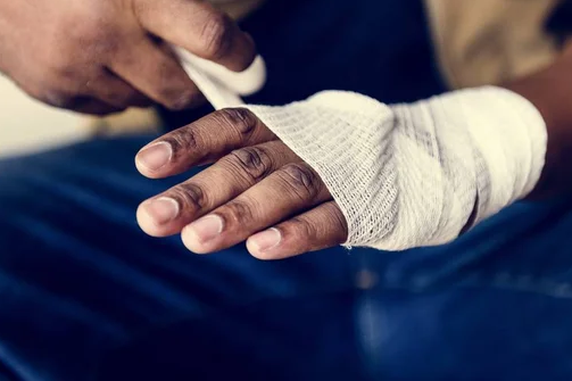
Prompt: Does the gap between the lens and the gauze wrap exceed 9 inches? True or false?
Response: True.

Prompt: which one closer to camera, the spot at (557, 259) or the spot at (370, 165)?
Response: The spot at (370, 165).

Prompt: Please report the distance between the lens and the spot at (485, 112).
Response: 21.4 inches.

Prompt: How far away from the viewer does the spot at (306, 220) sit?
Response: 17.5 inches.

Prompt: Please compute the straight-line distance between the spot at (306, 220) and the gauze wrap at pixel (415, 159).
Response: 3.2 inches.

